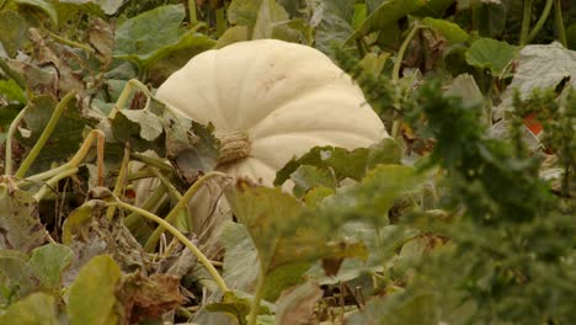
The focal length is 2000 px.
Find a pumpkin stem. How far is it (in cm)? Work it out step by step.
Position in the image: (233, 145)
Edges: (230, 161), (234, 131)
Size in pixels = sqrt((234 - 230)**2 + (161 - 131)**2) = 30 px
Real size ~ 5.6 cm
Depth = focal length * real size / size in pixels = 2000 * 5.6 / 30 = 373.3 cm
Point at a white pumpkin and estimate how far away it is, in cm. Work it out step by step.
Position in the image: (267, 108)
Edges: (159, 99), (366, 104)
Size in pixels = sqrt((366 - 159)**2 + (104 - 99)**2) = 207 px
Real size ~ 38.2 cm
Depth = focal length * real size / size in pixels = 2000 * 38.2 / 207 = 369.1 cm
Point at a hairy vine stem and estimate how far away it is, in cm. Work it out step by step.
Position in the image: (177, 236)
Edges: (115, 197), (227, 287)
Size in pixels = sqrt((227 - 115)**2 + (287 - 197)**2) = 144 px
Real size ~ 20.5 cm
Depth = focal length * real size / size in pixels = 2000 * 20.5 / 144 = 284.7 cm
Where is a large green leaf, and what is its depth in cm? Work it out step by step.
Position in the image: (149, 31)
Edges: (113, 52), (185, 12)
Size in pixels = sqrt((185 - 113)**2 + (52 - 12)**2) = 82 px
Real size ~ 17.1 cm
Depth = focal length * real size / size in pixels = 2000 * 17.1 / 82 = 417.1 cm
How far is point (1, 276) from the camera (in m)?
2.717
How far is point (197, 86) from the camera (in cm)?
373.3
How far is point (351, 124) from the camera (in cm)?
362.5
